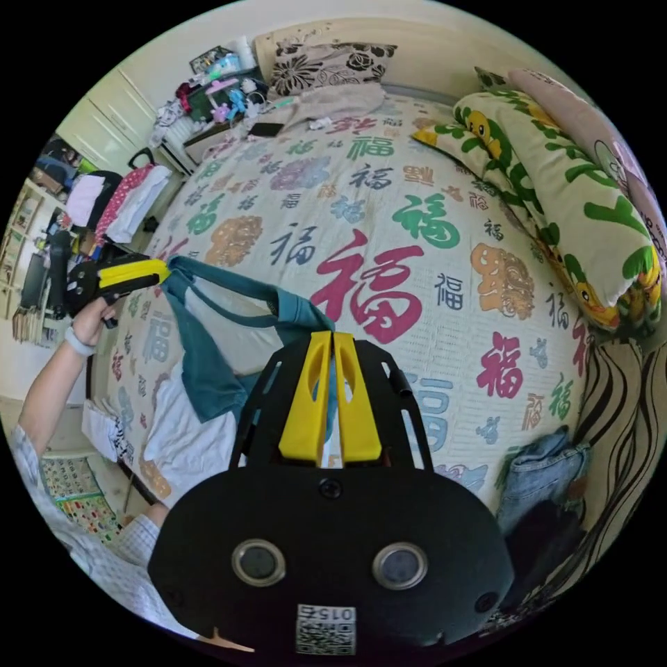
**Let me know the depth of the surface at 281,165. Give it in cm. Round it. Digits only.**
45

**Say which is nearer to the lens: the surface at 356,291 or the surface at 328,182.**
surface at 356,291

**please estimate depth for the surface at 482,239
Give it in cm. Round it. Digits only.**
33

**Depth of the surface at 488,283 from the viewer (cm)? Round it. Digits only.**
31

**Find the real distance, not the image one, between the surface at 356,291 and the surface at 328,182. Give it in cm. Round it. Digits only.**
32

